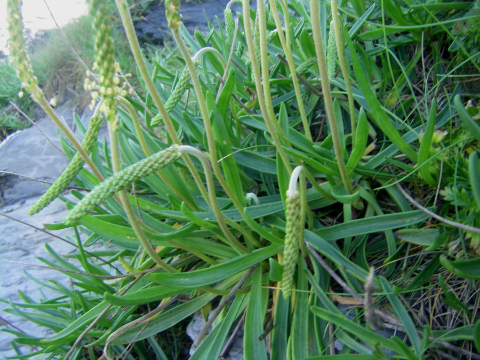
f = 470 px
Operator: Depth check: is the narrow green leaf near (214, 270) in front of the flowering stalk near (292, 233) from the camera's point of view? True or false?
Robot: False
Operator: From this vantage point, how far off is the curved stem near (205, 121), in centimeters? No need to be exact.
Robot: About 19 cm
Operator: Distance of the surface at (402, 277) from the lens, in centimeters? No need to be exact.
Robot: About 23 cm
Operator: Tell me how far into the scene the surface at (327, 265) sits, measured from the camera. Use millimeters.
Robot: About 229 mm
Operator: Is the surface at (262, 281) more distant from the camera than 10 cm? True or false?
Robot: True
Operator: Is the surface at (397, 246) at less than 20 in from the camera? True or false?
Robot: True
